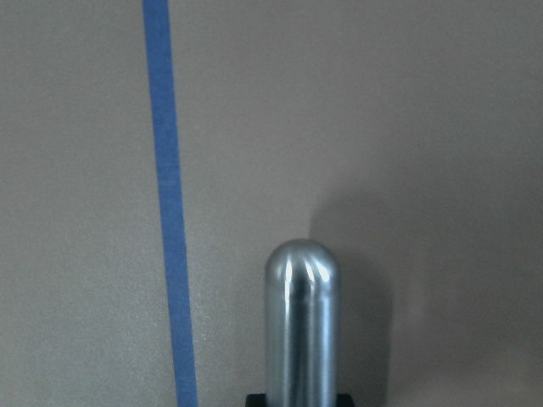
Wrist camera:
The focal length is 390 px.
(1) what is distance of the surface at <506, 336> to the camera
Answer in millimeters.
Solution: Relative to the camera, the surface at <506, 336> sits at a depth of 135 millimeters.
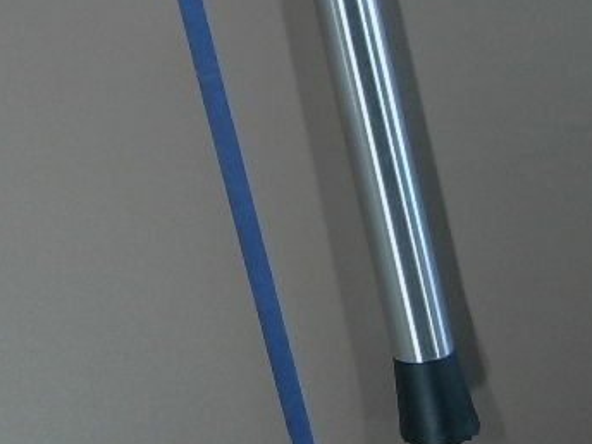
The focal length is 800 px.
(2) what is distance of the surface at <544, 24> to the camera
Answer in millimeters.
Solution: Relative to the camera, the surface at <544, 24> sits at a depth of 338 millimeters.
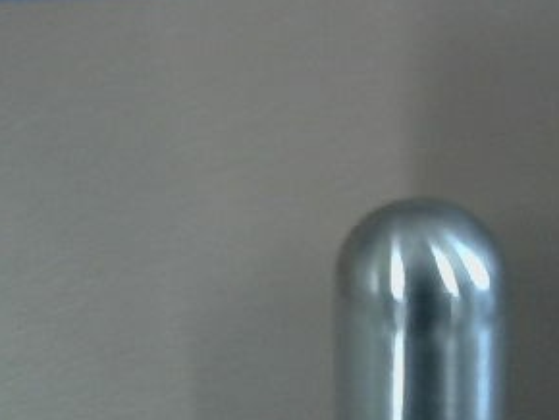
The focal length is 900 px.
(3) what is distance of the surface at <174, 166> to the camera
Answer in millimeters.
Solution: Relative to the camera, the surface at <174, 166> sits at a depth of 158 millimeters.
